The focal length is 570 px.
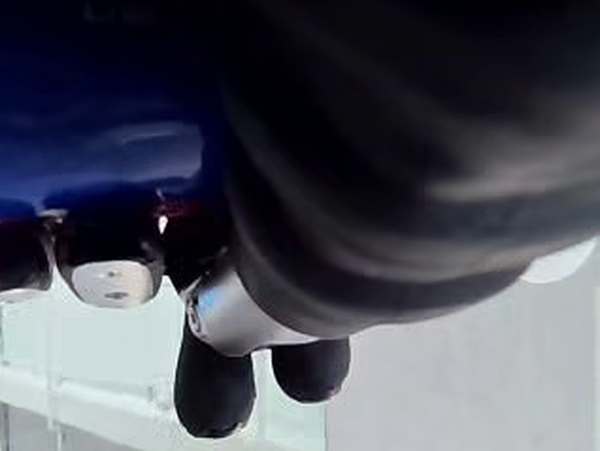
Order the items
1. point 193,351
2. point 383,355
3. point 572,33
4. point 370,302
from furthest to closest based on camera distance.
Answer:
1. point 383,355
2. point 193,351
3. point 370,302
4. point 572,33

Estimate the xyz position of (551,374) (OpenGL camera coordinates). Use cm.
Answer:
(49.6, -30.5, -121.5)

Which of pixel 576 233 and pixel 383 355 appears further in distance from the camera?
pixel 383 355

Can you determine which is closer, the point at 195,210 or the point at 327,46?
the point at 327,46

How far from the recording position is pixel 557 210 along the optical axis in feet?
0.236

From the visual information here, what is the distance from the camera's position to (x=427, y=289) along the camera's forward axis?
78mm

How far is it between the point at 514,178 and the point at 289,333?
1.88 inches

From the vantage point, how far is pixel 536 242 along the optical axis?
7.5 centimetres

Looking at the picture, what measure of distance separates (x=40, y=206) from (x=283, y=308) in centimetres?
3.9

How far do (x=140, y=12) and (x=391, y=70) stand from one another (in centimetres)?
3.3

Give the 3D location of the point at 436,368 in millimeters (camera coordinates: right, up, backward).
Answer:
(205, -221, -892)

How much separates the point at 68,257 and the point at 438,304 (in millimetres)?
65

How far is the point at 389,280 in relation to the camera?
76 mm

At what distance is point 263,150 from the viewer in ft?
0.233

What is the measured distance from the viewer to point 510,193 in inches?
2.67

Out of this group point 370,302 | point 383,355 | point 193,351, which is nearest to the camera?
point 370,302

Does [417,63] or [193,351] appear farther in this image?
[193,351]

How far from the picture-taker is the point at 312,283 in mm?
78

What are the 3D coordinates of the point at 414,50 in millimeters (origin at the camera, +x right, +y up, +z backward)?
(10, 16, -59)

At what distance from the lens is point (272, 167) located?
0.233ft

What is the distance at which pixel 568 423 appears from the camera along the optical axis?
1266 millimetres

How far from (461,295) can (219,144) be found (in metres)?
0.039
